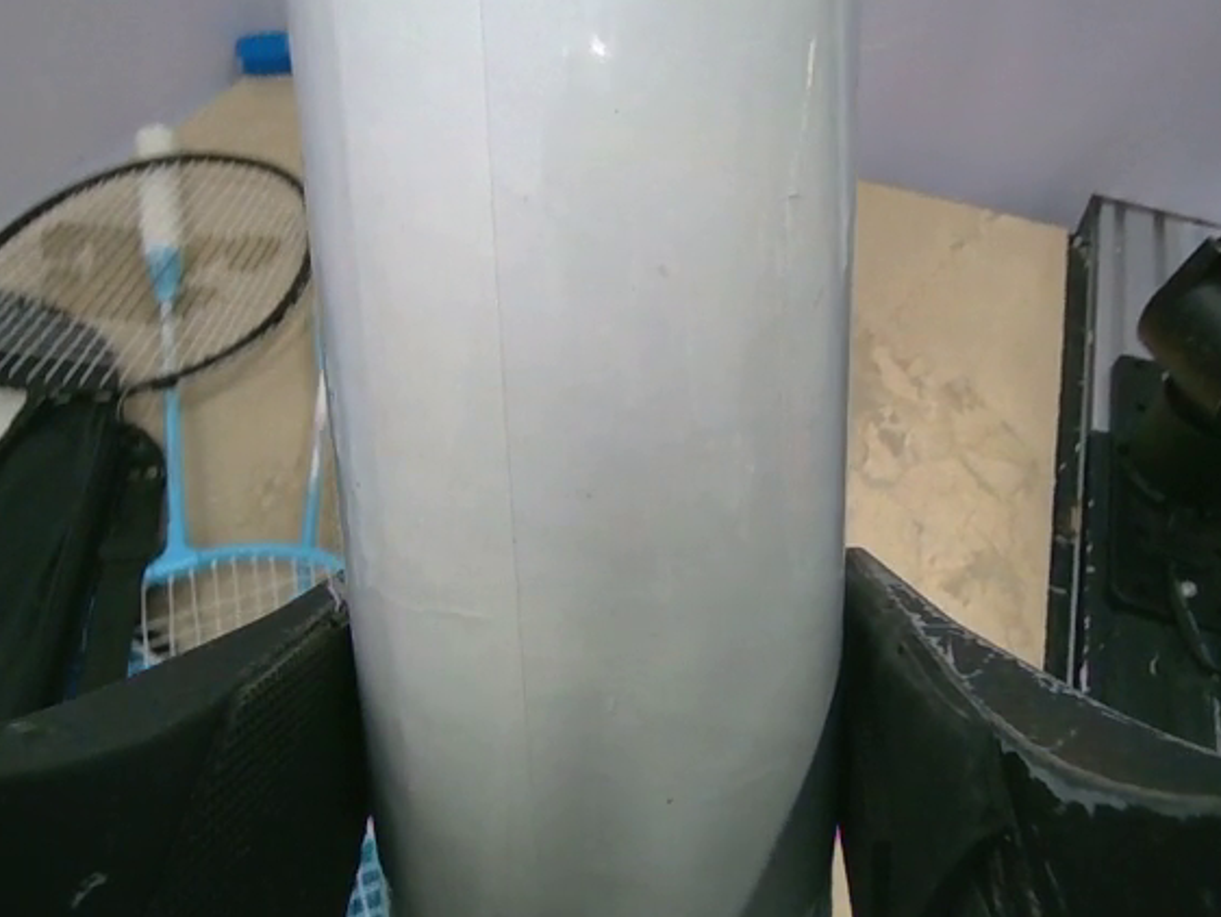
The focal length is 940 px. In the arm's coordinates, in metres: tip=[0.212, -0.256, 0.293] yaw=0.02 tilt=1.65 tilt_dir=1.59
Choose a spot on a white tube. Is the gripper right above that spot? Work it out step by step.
White tube: pixel (583, 318)
Where the gripper would land: below the image
Offset right in the image ≈ -0.003 m
Offset up in the image ≈ -0.025 m, ignoring height (the point only appears above the landing spot because of the viewpoint)
Image right, in the arm's axes = (cos(yaw), sin(yaw)) = (cos(0.02), sin(0.02)) = (1.000, 0.020)
Image up, in the arm's axes = (-sin(yaw), cos(yaw)) = (-0.020, 1.000)
Move = offset right × image right + offset up × image up = -0.003 × (1.000, 0.020) + (-0.025) × (-0.020, 1.000) = (-0.003, -0.025) m
Goal = tip + move = (0.212, -0.256) + (-0.003, -0.025) = (0.209, -0.281) m
Length of the move = √((-0.003)² + (-0.025)²) = 0.025 m
Lined up (within 0.02 m)? 0.025 ≥ 0.02, so no
